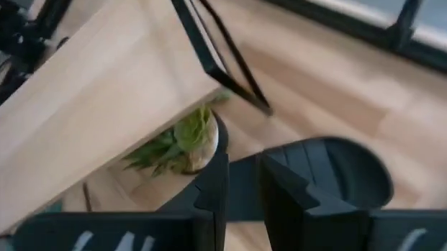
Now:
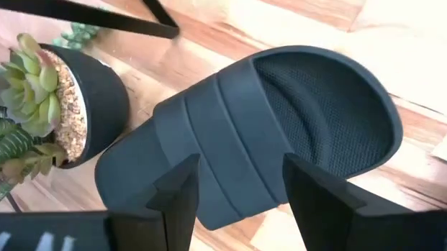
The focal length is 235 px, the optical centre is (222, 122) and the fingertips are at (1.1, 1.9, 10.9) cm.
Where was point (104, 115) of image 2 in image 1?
[222, 148]
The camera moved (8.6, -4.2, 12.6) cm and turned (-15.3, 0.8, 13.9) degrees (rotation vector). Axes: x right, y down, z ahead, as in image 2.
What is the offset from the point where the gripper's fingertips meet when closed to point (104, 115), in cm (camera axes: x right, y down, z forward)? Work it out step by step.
Match in image 1: (222, 148)
Lens distortion: small
Corrected for the turn = (222, 148) rotated by (15.3, -0.8, -13.9) degrees = (217, 85)
Disparity in x = 217 - 104 = 113 px
Pixels from centre = 217 - 222 = -5 px
Depth = (focal length × move right - pixels from centre × move ahead) / disparity = (235 × 8.6 - (-5) × 12.6) / 113 = (2021 - (-63)) / 113 = 2084 / 113 = 18.4 cm
Right of the camera ≈ -9.4 cm
Down from the camera ≈ -0.5 cm
From the fingertips = (right, down, depth) - fingertips = (-9.4, -0.5, 18.4) - (1.1, 1.9, 10.9) = (-10.5, -2.4, 7.5) cm
Between the fingers? no
